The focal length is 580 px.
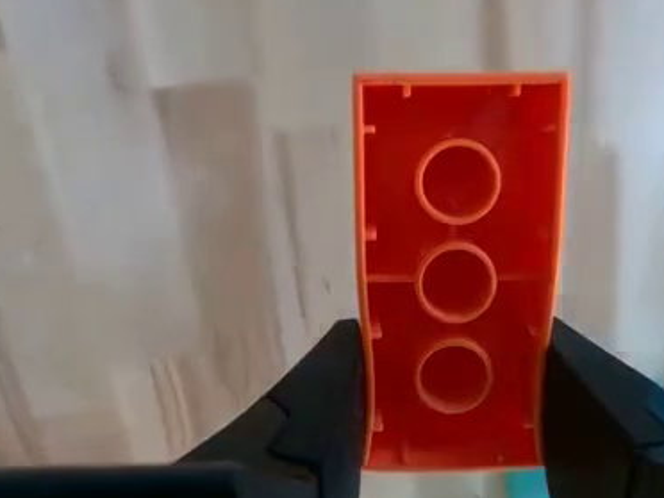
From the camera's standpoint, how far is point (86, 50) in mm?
218

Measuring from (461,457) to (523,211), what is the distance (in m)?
0.041

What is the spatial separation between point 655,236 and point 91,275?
0.272 metres

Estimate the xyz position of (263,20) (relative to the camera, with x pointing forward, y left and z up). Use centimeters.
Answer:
(22.3, 2.6, 8.7)

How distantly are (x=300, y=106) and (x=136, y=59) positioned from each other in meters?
0.063

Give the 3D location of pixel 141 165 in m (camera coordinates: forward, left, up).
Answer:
(0.235, 0.074, 0.033)

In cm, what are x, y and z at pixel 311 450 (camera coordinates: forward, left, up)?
(6.2, 0.2, -2.1)

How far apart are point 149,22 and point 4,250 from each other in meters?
0.106

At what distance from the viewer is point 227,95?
23.1 centimetres

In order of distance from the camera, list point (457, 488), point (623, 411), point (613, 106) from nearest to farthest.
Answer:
point (623, 411) < point (613, 106) < point (457, 488)

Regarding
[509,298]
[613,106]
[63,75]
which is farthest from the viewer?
[613,106]

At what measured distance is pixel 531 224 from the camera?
3.33 inches

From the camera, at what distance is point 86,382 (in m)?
0.265

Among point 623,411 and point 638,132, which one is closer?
point 623,411

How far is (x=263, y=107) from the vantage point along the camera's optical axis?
0.235 meters

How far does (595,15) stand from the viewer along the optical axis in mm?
241

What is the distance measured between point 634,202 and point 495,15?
0.396 ft

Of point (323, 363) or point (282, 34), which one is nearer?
point (323, 363)

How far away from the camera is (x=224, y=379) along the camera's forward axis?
276 mm

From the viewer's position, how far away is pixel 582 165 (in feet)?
0.874

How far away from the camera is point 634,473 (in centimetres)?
5.6

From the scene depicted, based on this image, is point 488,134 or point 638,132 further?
point 638,132

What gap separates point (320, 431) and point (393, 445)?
3.2 centimetres
